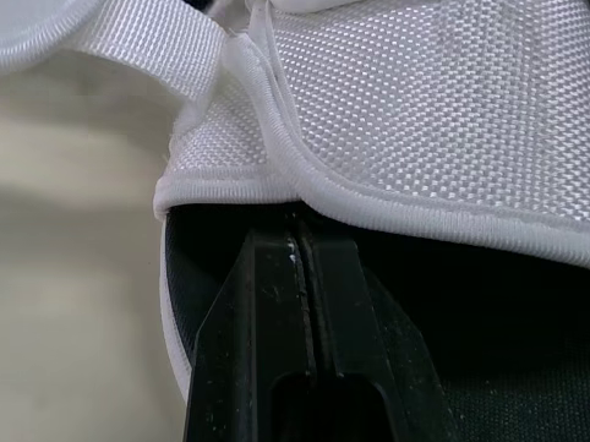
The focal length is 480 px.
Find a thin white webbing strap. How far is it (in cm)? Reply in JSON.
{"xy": [145, 28], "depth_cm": 9.5}
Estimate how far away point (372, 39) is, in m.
0.091
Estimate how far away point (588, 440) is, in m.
0.080
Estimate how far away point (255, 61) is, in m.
0.094
